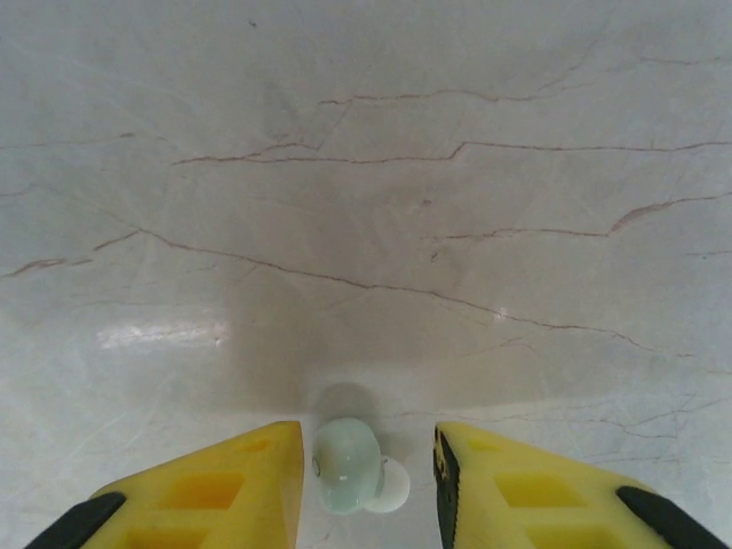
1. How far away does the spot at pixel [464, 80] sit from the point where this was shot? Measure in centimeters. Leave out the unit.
7.5
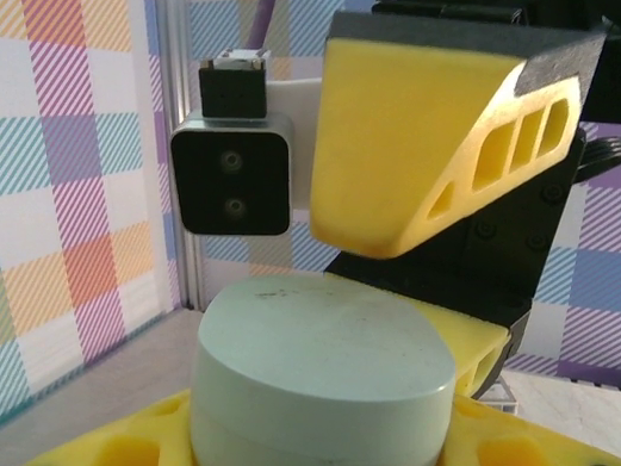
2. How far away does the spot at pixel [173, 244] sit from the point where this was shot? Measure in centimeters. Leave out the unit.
86.4
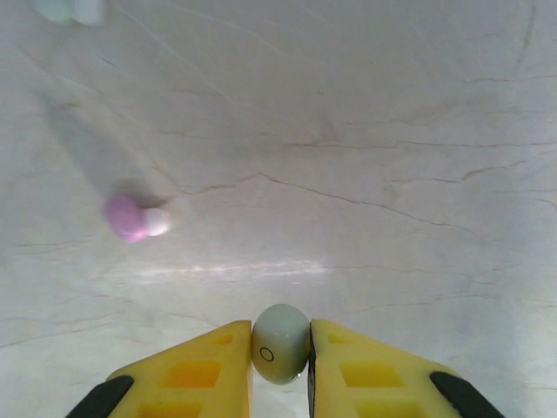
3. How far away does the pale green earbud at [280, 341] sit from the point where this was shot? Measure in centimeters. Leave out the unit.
8.3
